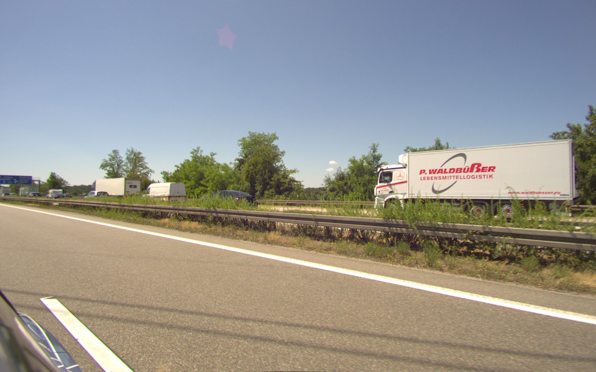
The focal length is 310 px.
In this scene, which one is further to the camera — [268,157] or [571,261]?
[268,157]

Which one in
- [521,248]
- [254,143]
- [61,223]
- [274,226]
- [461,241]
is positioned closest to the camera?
[521,248]

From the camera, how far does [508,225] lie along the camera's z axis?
5866mm

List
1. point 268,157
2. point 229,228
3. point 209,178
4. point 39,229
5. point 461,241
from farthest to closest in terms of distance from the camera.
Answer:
point 209,178 → point 268,157 → point 39,229 → point 229,228 → point 461,241

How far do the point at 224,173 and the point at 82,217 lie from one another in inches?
1161

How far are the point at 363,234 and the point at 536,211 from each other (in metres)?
3.71

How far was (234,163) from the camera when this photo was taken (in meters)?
55.1

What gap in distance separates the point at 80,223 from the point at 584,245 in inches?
693

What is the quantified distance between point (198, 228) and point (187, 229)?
0.57 m

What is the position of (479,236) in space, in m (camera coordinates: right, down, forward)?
(3.69, 1.01, 6.15)

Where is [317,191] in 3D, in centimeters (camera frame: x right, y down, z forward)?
(285, 73, 3631)

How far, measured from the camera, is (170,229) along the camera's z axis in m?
12.3

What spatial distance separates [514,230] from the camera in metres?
5.77

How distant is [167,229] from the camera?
1226 cm

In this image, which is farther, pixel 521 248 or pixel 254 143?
pixel 254 143

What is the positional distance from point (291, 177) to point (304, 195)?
15.9 ft

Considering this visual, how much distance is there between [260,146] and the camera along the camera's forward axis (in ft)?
146

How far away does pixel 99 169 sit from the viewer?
79.4 m

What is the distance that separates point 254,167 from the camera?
145 feet

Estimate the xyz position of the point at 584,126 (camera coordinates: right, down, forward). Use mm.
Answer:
(22494, -4373, 23934)

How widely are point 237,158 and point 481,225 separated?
4834 centimetres

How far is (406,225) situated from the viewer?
717 cm

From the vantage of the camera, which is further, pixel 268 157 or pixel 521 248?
pixel 268 157
